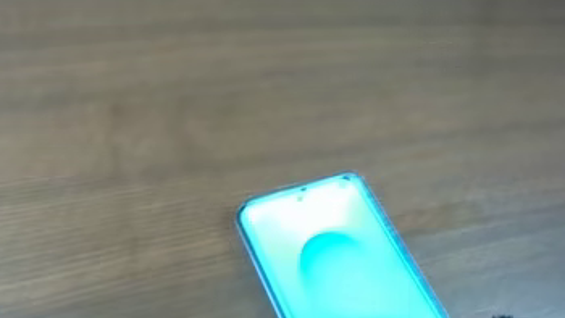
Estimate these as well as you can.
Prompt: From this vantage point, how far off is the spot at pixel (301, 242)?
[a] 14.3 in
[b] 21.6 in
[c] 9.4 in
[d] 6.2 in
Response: [c] 9.4 in

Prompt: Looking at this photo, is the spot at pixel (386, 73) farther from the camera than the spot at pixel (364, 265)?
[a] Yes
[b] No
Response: [a] Yes

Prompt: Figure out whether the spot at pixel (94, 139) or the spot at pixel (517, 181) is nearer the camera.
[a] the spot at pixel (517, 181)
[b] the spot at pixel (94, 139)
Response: [b] the spot at pixel (94, 139)

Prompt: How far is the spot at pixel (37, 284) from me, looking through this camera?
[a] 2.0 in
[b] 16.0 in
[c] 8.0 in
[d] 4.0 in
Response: [c] 8.0 in

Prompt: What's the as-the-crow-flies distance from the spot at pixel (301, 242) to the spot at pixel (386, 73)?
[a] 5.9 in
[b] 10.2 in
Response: [a] 5.9 in

